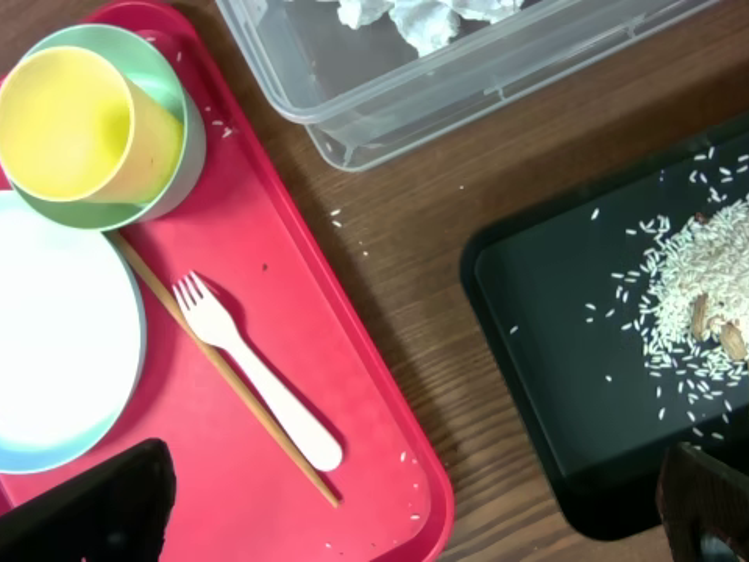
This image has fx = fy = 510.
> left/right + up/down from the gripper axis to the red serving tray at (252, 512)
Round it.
The alignment correction needed for the red serving tray at (252, 512) in the end effector's frame is 11 centimeters to the left and 20 centimeters down.
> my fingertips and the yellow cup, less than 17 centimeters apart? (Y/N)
N
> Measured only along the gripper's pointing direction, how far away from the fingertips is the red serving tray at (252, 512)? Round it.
The red serving tray is 16 centimeters ahead.
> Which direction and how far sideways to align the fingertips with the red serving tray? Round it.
My estimate is 11 centimeters to the left.
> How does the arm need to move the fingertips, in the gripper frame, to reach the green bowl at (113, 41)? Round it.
Head 17 centimeters to the left, 8 centimeters up and 24 centimeters forward.
